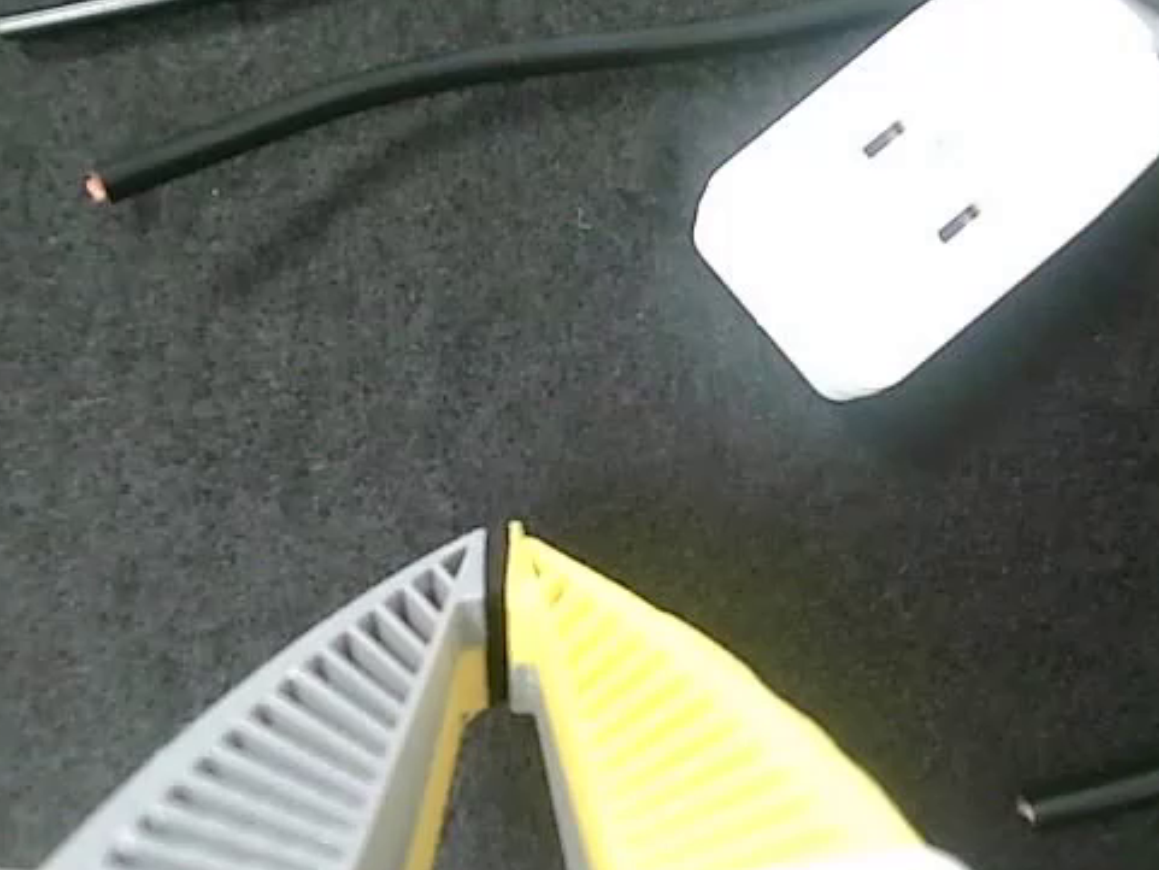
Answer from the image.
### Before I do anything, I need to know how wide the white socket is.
About 2.9 cm.

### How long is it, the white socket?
5.5 cm end to end.

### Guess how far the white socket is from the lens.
About 11.6 cm from the camera.

